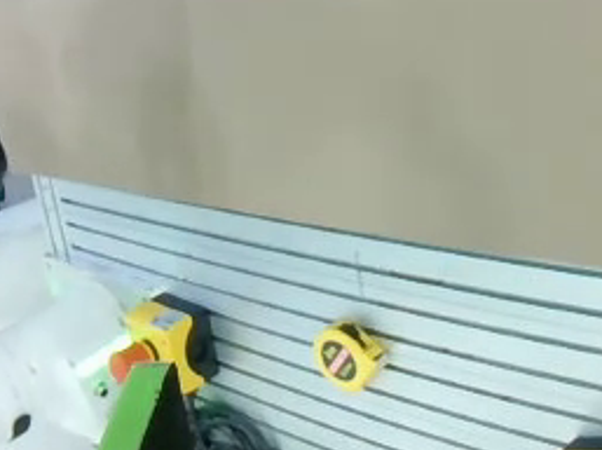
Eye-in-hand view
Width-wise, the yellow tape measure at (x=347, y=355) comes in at 2.3in.
